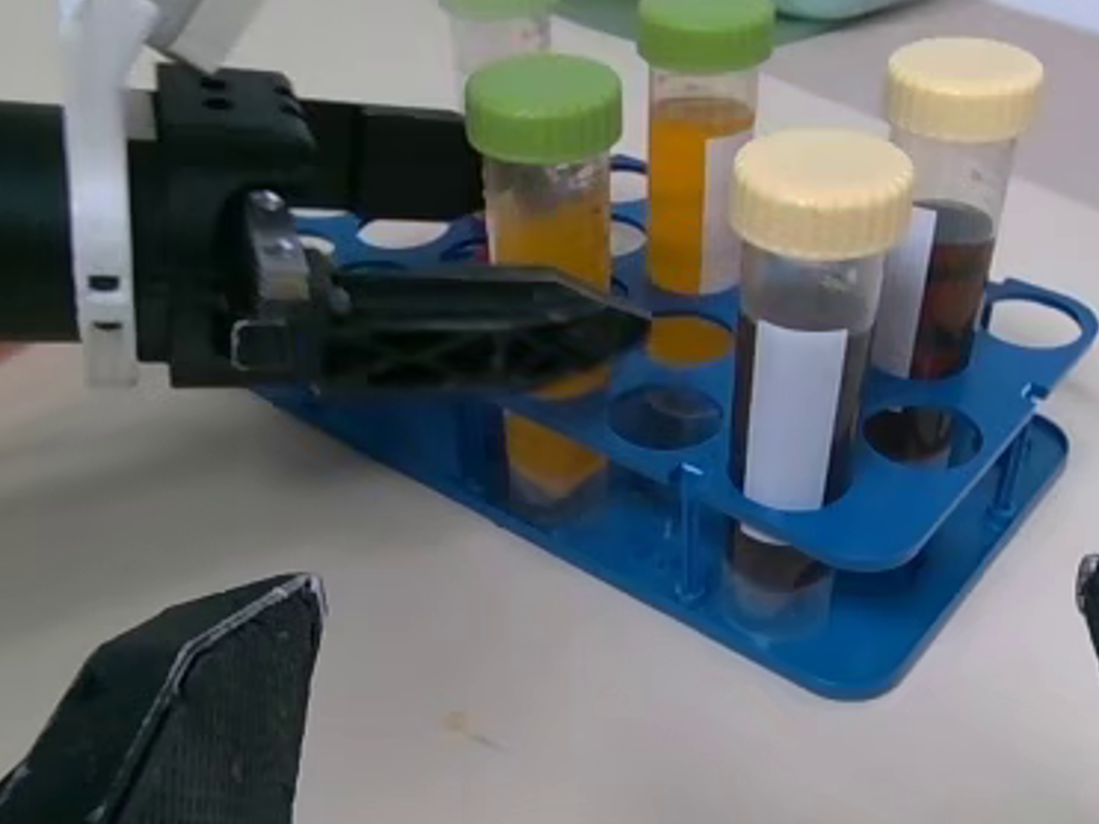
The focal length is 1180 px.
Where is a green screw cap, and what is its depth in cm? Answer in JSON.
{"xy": [706, 28], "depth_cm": 29.2}
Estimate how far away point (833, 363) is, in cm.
23.9
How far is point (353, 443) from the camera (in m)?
0.344
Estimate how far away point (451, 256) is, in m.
0.345
